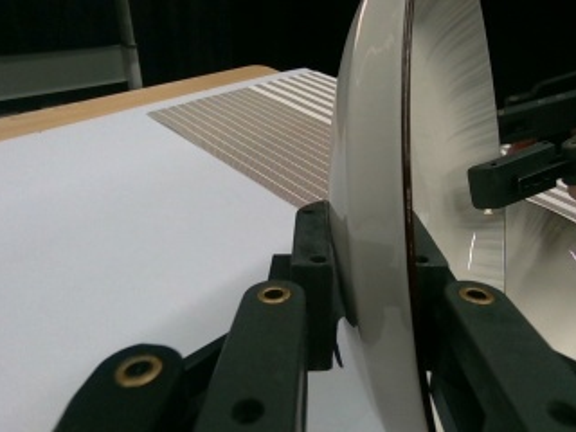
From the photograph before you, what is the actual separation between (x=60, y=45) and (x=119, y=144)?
55.11 inches

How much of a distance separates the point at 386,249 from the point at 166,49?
1858 mm

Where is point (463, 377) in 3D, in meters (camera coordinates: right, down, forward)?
(0.030, 0.027, 0.064)

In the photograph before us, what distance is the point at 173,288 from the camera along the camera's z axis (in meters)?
0.25

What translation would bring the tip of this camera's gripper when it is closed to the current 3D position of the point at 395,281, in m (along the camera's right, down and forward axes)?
(0.003, 0.004, -0.042)

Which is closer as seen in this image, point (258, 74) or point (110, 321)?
point (110, 321)

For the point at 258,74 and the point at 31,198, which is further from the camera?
the point at 258,74

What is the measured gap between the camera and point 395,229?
0.07m

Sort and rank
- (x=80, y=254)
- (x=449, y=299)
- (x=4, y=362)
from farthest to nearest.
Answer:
(x=80, y=254) → (x=4, y=362) → (x=449, y=299)

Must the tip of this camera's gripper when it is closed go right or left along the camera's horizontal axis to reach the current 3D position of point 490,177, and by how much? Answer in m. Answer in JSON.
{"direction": "right", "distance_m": 0.080}

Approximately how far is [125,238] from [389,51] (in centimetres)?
25.5

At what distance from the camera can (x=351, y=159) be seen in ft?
0.24

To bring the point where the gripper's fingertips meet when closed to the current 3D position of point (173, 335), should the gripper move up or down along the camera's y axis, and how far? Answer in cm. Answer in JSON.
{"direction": "down", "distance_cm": 6.0}

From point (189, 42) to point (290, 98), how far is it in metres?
1.25

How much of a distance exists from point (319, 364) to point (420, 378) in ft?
0.07

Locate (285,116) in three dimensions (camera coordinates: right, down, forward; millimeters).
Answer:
(-2, -120, 471)

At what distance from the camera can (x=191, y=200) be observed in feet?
1.07

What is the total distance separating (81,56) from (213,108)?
137.3cm

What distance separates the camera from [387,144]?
0.07 meters

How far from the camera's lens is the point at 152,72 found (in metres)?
1.73

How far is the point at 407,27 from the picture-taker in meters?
0.07

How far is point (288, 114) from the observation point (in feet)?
1.56

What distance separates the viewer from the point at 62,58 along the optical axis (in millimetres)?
1503

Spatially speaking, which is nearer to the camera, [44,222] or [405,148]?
[405,148]

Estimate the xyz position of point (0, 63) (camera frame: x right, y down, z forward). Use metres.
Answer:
(-0.977, -0.520, 1.392)

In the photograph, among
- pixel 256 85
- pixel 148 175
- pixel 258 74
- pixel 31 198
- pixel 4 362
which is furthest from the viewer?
pixel 258 74

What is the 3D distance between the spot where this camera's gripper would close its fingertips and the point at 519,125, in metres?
0.15
